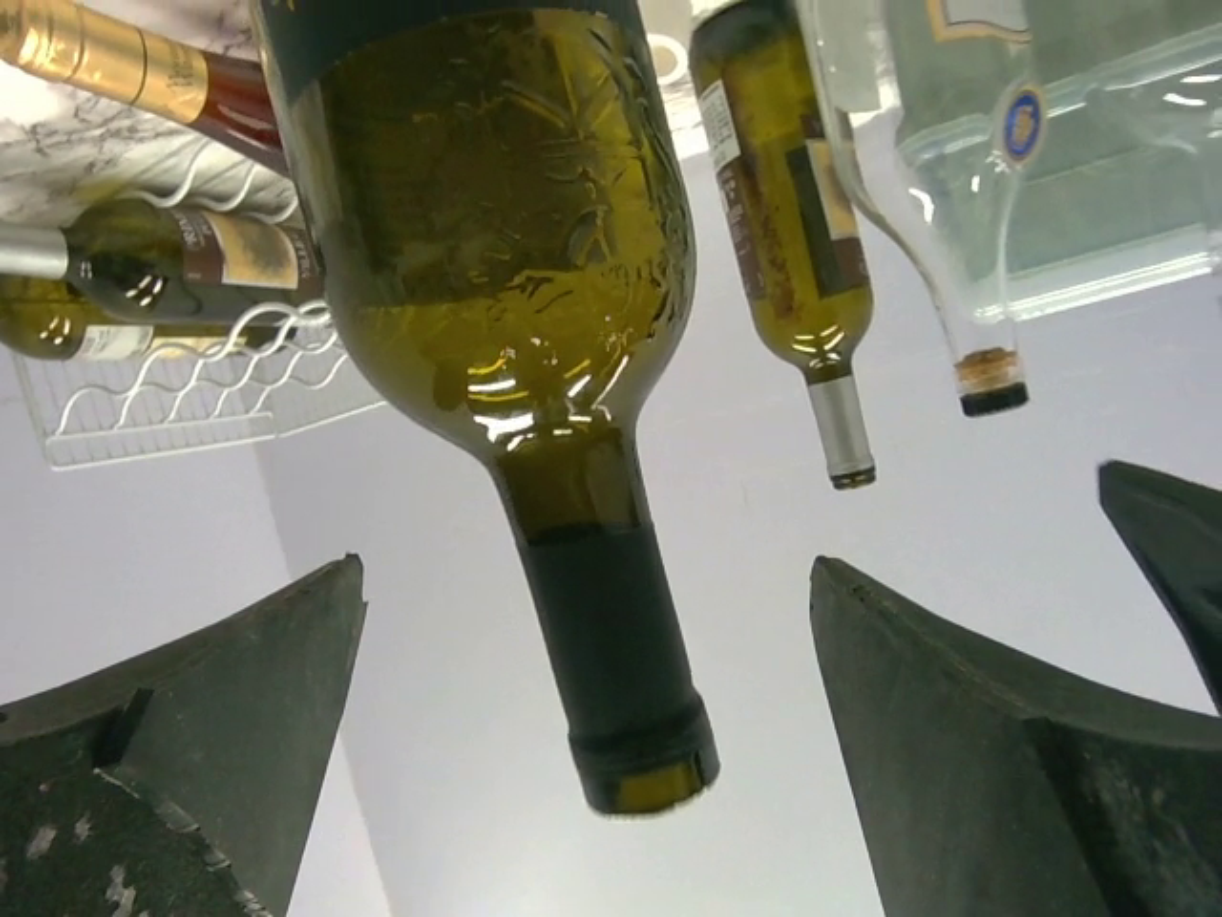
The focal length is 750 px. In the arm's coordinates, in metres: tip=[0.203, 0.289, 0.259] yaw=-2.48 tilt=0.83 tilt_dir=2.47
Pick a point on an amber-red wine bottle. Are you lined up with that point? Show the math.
Amber-red wine bottle: at (65, 42)
Where the gripper would land if lowered vertically: (587, 562)
Gap right in the image ≈ -0.138 m
Gap up in the image ≈ -0.120 m, after correcting for the viewing angle (in raw pixels, the point is above the landing spot)
Image right, in the arm's axes = (cos(yaw), sin(yaw)) = (cos(-2.48), sin(-2.48)) = (-0.789, -0.614)
Image up, in the arm's axes = (-sin(yaw), cos(yaw)) = (0.614, -0.789)
Move = gap right * image right + gap up * image up = -0.138 * (-0.789, -0.614) + (-0.120) * (0.614, -0.789) = (0.035, 0.179) m
Goal = tip + move = (0.203, 0.289) + (0.035, 0.179) = (0.238, 0.468) m
Distance to move = sqrt(0.035^2 + 0.179^2) = 0.182 m
Lined up (within 0.02 m)? 0.182 >= 0.02, so no
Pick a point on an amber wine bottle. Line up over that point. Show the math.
Amber wine bottle: at (791, 218)
Where the gripper would land if lowered vertically: (587, 562)
Gap right in the image ≈ 0.136 m
Gap up in the image ≈ -0.302 m, after correcting for the viewing angle (in raw pixels, the point is above the landing spot)
Image right, in the arm's axes = (cos(yaw), sin(yaw)) = (cos(-2.48), sin(-2.48)) = (-0.789, -0.614)
Image up, in the arm's axes = (-sin(yaw), cos(yaw)) = (0.614, -0.789)
Move = gap right * image right + gap up * image up = 0.136 * (-0.789, -0.614) + (-0.302) * (0.614, -0.789) = (-0.293, 0.155) m
Goal = tip + move = (0.203, 0.289) + (-0.293, 0.155) = (-0.090, 0.444) m
Distance to move = sqrt((-0.293)^2 + 0.155^2) = 0.331 m
Lined up already (within 0.02 m)? 0.331 >= 0.02, so no
